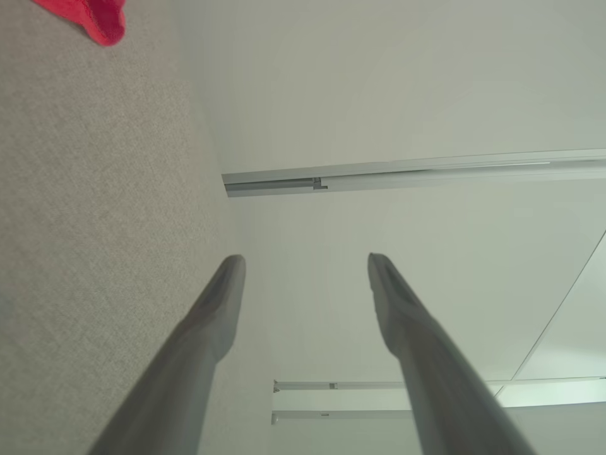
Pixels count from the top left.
the spot at pixel (49, 327) or the spot at pixel (217, 136) nearer camera ... the spot at pixel (49, 327)
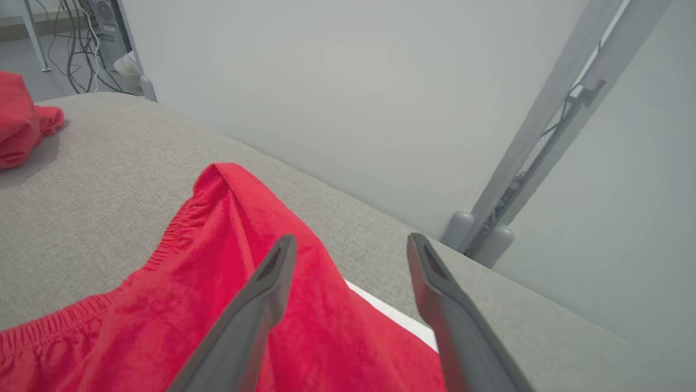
the spot at pixel (337, 31) or the spot at pixel (118, 194) nearer camera ... the spot at pixel (118, 194)
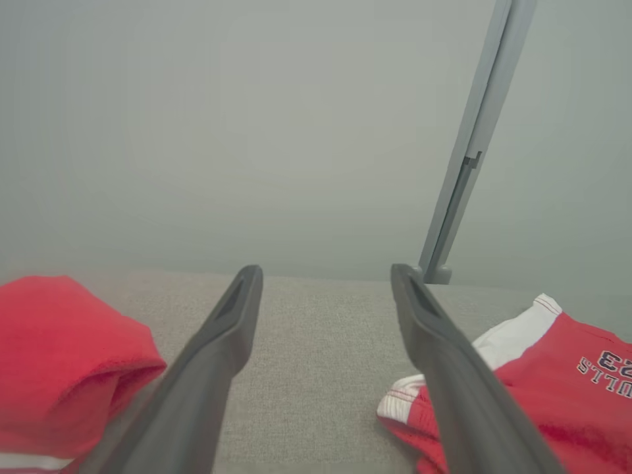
the spot at pixel (607, 378) or the spot at pixel (627, 419) nearer camera ... the spot at pixel (627, 419)
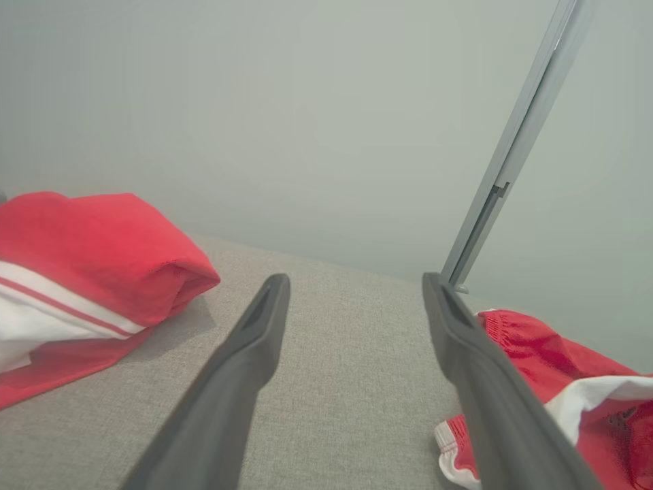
the spot at pixel (320, 422) or the spot at pixel (188, 219) nearer camera ... the spot at pixel (320, 422)
